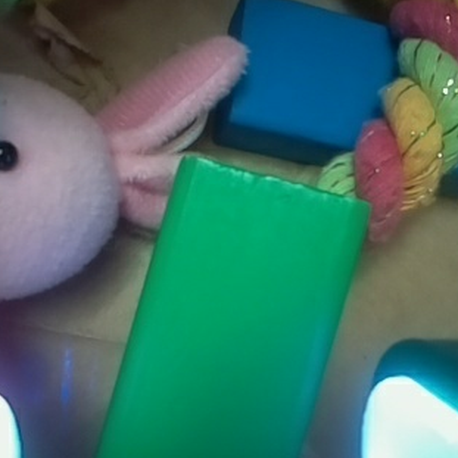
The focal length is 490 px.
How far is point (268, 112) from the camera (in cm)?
9.7
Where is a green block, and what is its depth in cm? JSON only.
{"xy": [254, 259], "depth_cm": 7.5}
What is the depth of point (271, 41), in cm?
9.9
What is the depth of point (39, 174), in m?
0.073
